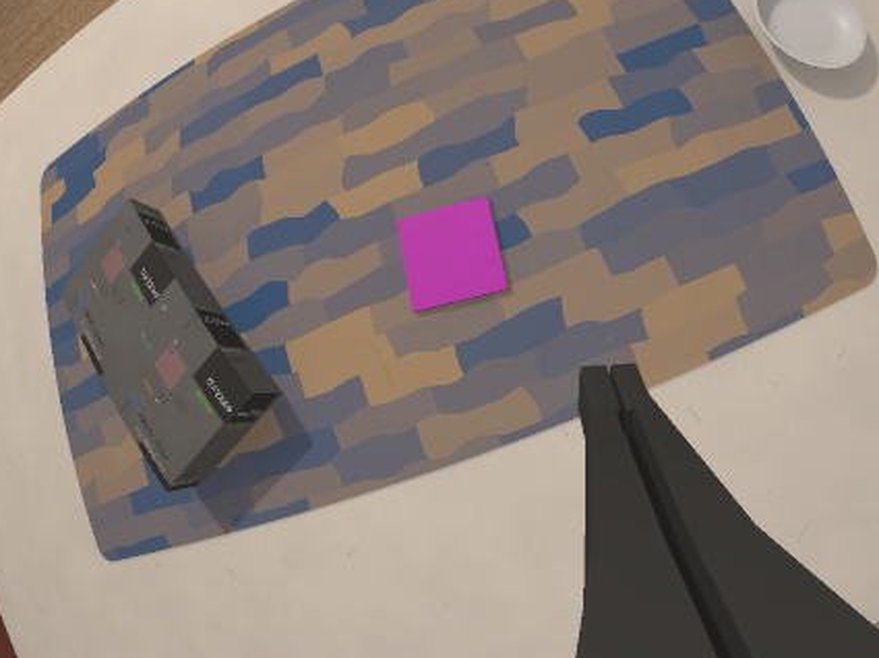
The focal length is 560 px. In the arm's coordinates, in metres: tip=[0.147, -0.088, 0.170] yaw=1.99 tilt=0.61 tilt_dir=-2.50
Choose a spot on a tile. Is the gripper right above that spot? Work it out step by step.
Tile: pixel (451, 255)
Spot straight below the gripper: (592, 384)
Offset right in the image ≈ -0.075 m
Offset up in the image ≈ 0.076 m
Image right, in the arm's axes = (cos(yaw), sin(yaw)) = (cos(1.99), sin(1.99)) = (-0.407, 0.913)
Image up, in the arm's axes = (-sin(yaw), cos(yaw)) = (-0.913, -0.407)
Move = offset right · image right + offset up · image up = -0.075 · (-0.407, 0.913) + 0.076 · (-0.913, -0.407) = (-0.039, -0.099) m
Target = tip + move = (0.147, -0.088) + (-0.039, -0.099) = (0.108, -0.187) m
Distance to move = √((-0.039)² + (-0.099)²) = 0.106 m
Lined up (within 0.02 m)? 0.106 ≥ 0.02, so no
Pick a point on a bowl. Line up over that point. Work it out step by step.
Bowl: pixel (809, 19)
Spot straight below the gripper: (592, 384)
Offset right in the image ≈ 0.170 m
Offset up in the image ≈ 0.230 m
Image right, in the arm's axes = (cos(yaw), sin(yaw)) = (cos(1.99), sin(1.99)) = (-0.407, 0.913)
Image up, in the arm's axes = (-sin(yaw), cos(yaw)) = (-0.913, -0.407)
Move = offset right · image right + offset up · image up = 0.170 · (-0.407, 0.913) + 0.230 · (-0.913, -0.407) = (-0.279, 0.062) m
Target = tip + move = (0.147, -0.088) + (-0.279, 0.062) = (-0.132, -0.026) m
Distance to move = √((-0.279)² + 0.062²) = 0.286 m
Lined up before the move (within 0.02 m)? 0.286 ≥ 0.02, so no
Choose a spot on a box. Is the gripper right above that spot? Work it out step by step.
Box: pixel (166, 348)
Spot straight below the gripper: (592, 384)
Offset right in the image ≈ -0.253 m
Offset up in the image ≈ 0.025 m
Image right, in the arm's axes = (cos(yaw), sin(yaw)) = (cos(1.99), sin(1.99)) = (-0.407, 0.913)
Image up, in the arm's axes = (-sin(yaw), cos(yaw)) = (-0.913, -0.407)
Move = offset right · image right + offset up · image up = -0.253 · (-0.407, 0.913) + 0.025 · (-0.913, -0.407) = (0.080, -0.241) m
Target = tip + move = (0.147, -0.088) + (0.080, -0.241) = (0.227, -0.329) m
Distance to move = √(0.080² + (-0.241)²) = 0.254 m
Lined up (within 0.02 m)? 0.254 ≥ 0.02, so no
